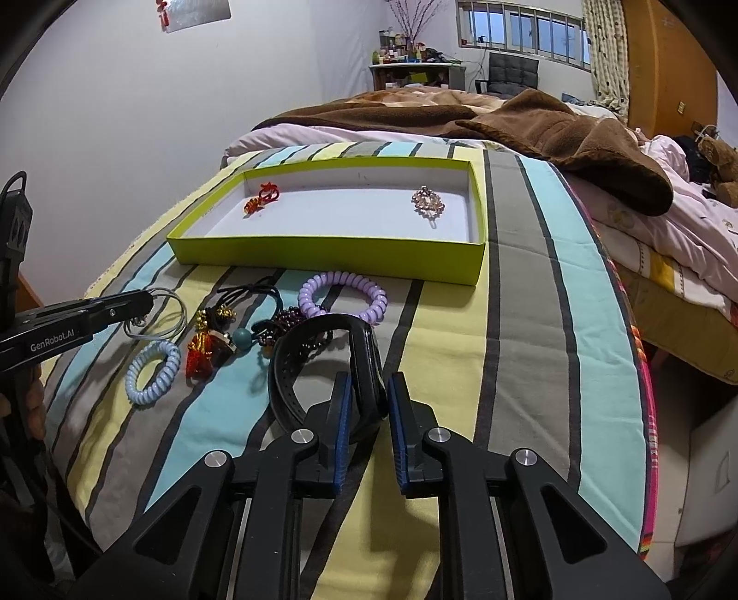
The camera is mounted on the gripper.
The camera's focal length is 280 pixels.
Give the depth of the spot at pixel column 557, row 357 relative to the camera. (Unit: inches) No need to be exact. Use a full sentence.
The camera is separated from the spot at pixel column 557, row 357 by 5 in.
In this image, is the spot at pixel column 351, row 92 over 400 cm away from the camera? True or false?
False.
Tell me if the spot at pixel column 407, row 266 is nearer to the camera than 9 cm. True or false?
False.
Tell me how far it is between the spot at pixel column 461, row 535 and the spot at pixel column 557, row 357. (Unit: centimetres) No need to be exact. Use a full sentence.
A straight line from the spot at pixel column 461, row 535 to the spot at pixel column 557, row 357 would be 13 cm long.
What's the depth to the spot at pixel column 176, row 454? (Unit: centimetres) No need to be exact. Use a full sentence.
From the viewpoint of this photo, the spot at pixel column 176, row 454 is 12 cm away.
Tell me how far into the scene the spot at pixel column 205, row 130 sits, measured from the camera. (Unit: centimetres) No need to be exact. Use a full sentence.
Along the camera's viewing axis, the spot at pixel column 205, row 130 is 103 cm out.
